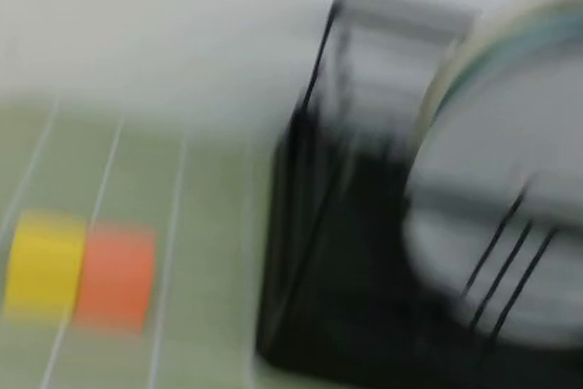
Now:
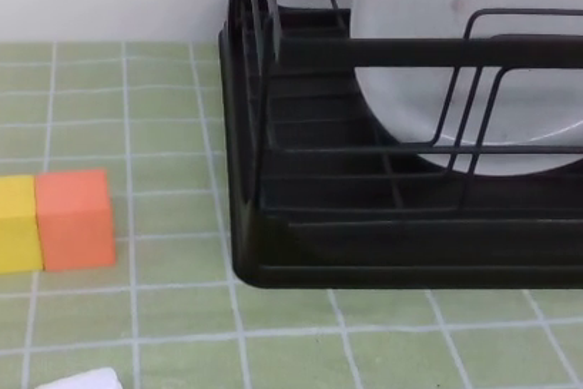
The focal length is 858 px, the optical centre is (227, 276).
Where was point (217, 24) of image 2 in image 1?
[275, 131]
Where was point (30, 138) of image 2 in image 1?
[85, 190]
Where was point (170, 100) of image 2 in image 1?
[220, 186]
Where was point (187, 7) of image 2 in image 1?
[252, 109]
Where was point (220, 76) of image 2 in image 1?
[270, 176]
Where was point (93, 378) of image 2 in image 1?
out of view
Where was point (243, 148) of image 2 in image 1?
[284, 243]
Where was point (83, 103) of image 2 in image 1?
[140, 170]
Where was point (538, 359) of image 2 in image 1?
out of view
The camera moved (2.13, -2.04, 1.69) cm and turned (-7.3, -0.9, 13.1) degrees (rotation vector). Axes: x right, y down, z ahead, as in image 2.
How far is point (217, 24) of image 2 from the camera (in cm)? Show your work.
In image 1: (275, 131)
Lens distortion: small
With the camera's turn undone = (275, 131) rotated by (7.3, 0.9, -13.1) degrees = (242, 7)
Disparity in x = 242 - 217 = 25 px
Pixels from centre = 242 - 227 = 15 px
Depth = (focal length * move right - pixels from centre * move ahead) / disparity = (858 * 2.13 - 15 * 1.69) / 25 = (1827.54 - 25.35) / 25 = 1802.19 / 25 = 72.1 cm
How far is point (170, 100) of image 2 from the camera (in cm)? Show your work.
In image 1: (220, 186)
Lens distortion: small
With the camera's turn undone = (220, 186) rotated by (7.3, 0.9, -13.1) degrees = (200, 77)
Disparity in x = 200 - 170 = 30 px
Pixels from centre = 200 - 227 = -27 px
Depth = (focal length * move right - pixels from centre * move ahead) / disparity = (858 * 2.13 - (-27) * 1.69) / 30 = (1827.54 - (-45.63)) / 30 = 1873.17 / 30 = 62.4 cm
